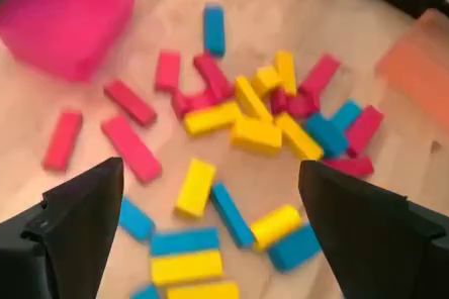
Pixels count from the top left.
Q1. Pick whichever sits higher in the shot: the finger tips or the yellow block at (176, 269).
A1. The finger tips

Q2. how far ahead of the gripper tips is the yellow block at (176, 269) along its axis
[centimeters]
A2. 17.3 centimeters

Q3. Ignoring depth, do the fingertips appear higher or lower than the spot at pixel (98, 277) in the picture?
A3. Higher

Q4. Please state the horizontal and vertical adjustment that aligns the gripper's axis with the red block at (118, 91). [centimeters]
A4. Left 9.2 centimeters and down 5.5 centimeters

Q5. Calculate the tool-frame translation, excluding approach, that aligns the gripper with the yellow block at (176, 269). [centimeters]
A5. Left 1.5 centimeters and down 20.9 centimeters

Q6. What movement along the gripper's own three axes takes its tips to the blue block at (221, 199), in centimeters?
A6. Right 3.6 centimeters, down 15.8 centimeters and forward 22.6 centimeters

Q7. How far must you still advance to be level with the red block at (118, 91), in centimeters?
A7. 31.6 centimeters

